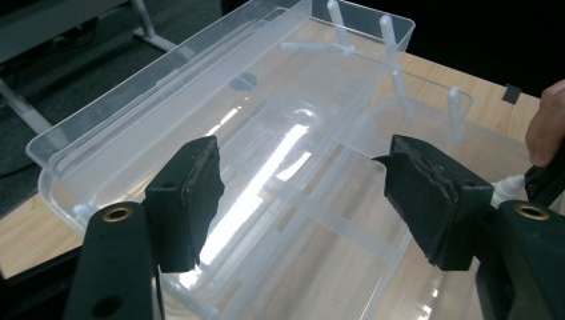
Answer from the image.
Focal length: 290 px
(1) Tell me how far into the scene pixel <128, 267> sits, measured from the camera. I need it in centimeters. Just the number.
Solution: 5.5
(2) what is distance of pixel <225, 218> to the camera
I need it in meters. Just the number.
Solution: 0.345
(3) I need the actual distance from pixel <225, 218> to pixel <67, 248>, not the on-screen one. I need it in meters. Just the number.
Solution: 0.194
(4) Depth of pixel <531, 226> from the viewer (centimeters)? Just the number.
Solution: 6.3
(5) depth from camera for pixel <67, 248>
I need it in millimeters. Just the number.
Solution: 344
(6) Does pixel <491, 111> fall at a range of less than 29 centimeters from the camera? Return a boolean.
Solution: False
